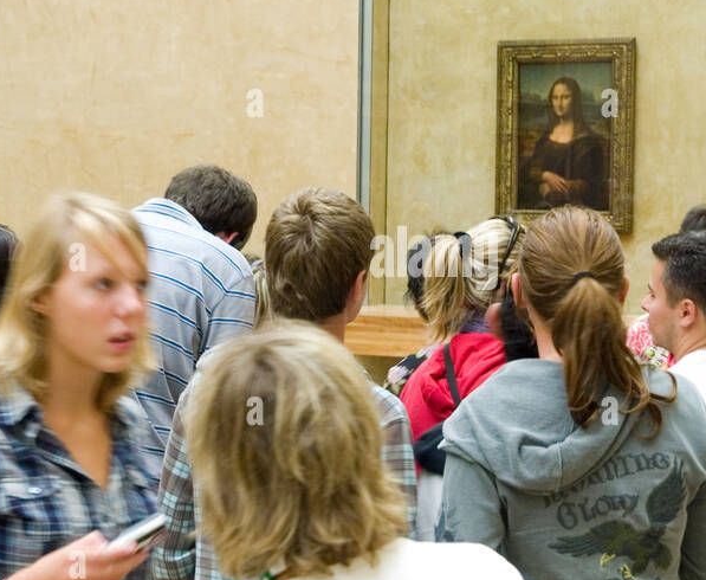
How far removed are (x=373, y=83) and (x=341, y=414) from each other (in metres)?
9.88

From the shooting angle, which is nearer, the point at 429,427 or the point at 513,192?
the point at 429,427

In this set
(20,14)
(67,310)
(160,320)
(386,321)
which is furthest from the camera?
(20,14)

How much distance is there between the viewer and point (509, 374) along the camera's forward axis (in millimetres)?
2904

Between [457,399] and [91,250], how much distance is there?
4.74 ft

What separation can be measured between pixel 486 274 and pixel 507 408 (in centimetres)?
102

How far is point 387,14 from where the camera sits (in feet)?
39.2

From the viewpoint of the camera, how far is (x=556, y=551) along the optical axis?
111 inches

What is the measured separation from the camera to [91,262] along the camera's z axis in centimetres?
248

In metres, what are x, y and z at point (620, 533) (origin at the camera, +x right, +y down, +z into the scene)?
(0.50, 0.45, 2.82)

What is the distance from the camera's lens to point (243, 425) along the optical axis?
2002mm

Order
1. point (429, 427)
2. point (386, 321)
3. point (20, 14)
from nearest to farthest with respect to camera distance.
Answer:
point (429, 427), point (386, 321), point (20, 14)

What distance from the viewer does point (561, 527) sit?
281 cm

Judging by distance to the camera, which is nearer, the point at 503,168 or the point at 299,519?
the point at 299,519

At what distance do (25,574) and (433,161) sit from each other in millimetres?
9746

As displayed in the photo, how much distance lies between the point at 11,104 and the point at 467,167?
3.95 meters

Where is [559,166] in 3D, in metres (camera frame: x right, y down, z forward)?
(1.55, -0.93, 11.47)

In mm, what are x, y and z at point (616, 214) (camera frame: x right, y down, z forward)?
(1942, -553, 11228)

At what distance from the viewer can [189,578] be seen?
9.21ft

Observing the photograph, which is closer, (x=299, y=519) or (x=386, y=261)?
(x=299, y=519)

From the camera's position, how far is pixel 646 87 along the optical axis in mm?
11223

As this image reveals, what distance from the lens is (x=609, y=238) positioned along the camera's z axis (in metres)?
2.99

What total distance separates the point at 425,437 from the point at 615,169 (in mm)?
8001
